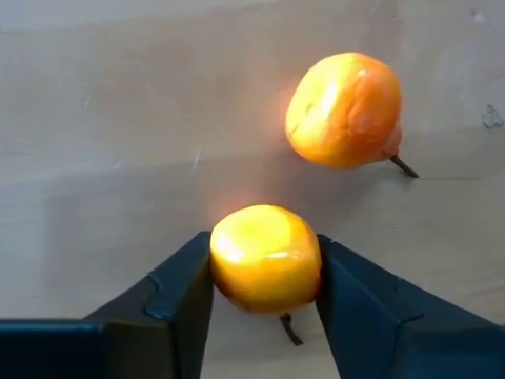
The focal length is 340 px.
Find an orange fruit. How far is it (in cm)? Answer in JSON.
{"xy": [264, 247], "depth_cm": 8.7}
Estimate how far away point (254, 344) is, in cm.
11.2
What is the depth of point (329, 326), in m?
0.085
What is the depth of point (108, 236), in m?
0.103
